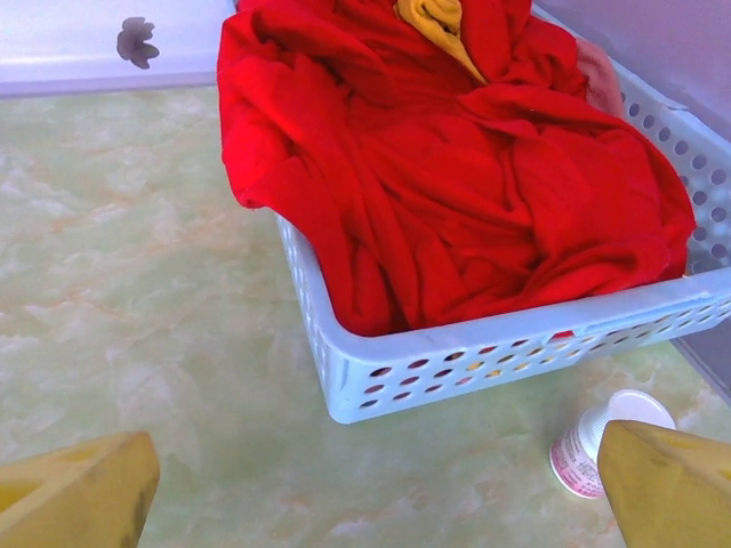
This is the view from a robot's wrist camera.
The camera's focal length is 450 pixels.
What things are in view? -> A light blue basket, red and yellow cloth, a white bottle and two yellow gripper fingers.
How far does the camera sit from the light blue basket at <480, 360>? -> 18.2cm
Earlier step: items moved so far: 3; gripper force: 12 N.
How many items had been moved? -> 3 items
Gripper pointing at the light blue basket at <480, 360> with under 2cm of offset from its axis? -> no
How far is it from the fingertips to the point at <457, 183>? -> 13.8cm
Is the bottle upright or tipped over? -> Tipped over
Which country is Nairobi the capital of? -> Kenya
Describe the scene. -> A plastic basket with holes in its sides holds a heap of mostly red fabric on a green marbled surface. A small white bottle lies next to it. Two yellow gripper fingers reach in from the lower corners.
